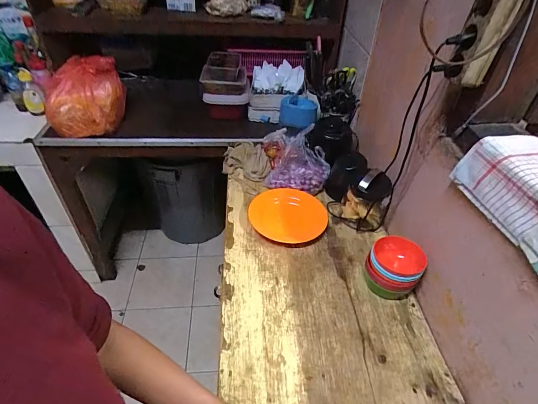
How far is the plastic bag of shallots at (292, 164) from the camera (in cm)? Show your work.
Opposite edges: (312, 124), (313, 195)
Physical size ≈ 21.4 cm
Apparent size = √((313 − 312)² + (195 − 124)²) = 71 px
Focal length ≈ 330 px
Depth = focal length × physical size / apparent size = 330 × 21.4 / 71 = 99.5 cm
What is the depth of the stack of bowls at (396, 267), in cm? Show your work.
Opposite edges: (396, 235), (396, 299)
Physical size ≈ 14.4 cm
Apparent size = 299 − 235 = 64 px
Depth = focal length × physical size / apparent size = 330 × 14.4 / 64 = 74.2 cm
